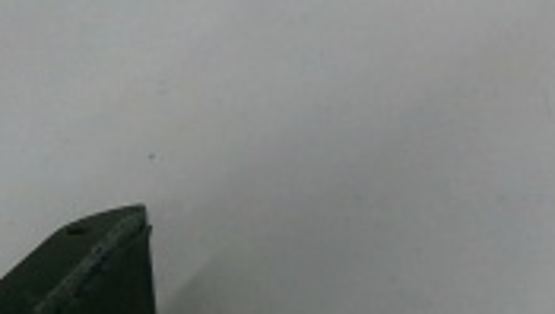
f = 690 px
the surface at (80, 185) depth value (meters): 0.11
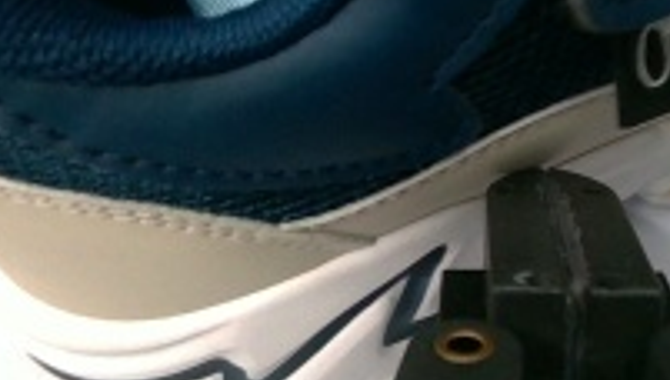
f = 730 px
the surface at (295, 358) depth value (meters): 0.12
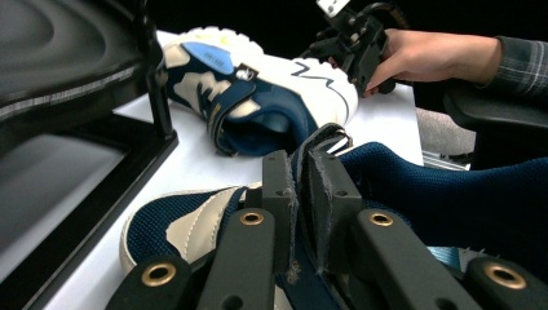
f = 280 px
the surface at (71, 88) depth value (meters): 0.16
